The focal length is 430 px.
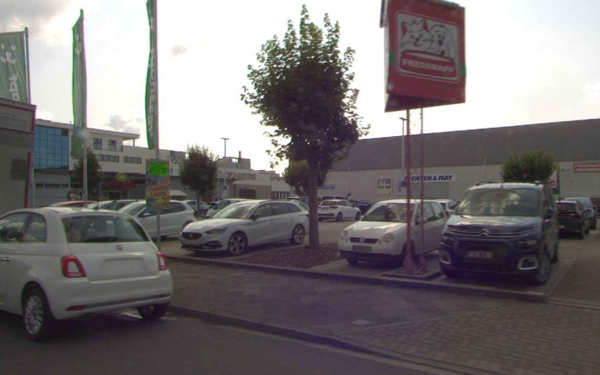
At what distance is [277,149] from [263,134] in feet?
2.78

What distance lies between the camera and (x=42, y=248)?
544 cm

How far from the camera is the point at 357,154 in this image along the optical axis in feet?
242

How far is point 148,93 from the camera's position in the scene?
40.5 feet

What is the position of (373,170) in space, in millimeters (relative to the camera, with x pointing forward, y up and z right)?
(71652, 2705, 12424)

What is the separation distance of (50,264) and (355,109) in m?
9.05

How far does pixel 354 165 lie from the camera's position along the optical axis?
7383 centimetres

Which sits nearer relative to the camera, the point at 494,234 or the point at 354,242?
the point at 494,234

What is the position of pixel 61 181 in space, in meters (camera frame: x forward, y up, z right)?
(56.39, 0.65, -28.87)

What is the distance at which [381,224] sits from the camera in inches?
376

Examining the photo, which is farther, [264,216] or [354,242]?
[264,216]

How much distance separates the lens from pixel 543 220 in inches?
285

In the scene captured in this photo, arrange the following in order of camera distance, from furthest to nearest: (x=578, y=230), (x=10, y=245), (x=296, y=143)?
(x=578, y=230) → (x=296, y=143) → (x=10, y=245)

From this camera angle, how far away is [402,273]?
8050mm

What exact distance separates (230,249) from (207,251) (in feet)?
4.02

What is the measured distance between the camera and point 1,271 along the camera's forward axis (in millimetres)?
5730

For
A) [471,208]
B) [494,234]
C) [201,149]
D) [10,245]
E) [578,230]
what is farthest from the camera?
[201,149]

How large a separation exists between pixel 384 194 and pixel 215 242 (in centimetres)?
6079

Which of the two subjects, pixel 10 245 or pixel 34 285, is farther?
pixel 10 245

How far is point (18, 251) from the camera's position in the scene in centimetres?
571

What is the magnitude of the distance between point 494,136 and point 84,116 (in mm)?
56767

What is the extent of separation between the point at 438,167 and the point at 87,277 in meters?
64.0

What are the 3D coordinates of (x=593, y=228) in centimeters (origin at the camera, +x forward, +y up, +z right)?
(1949, -191, 1426)
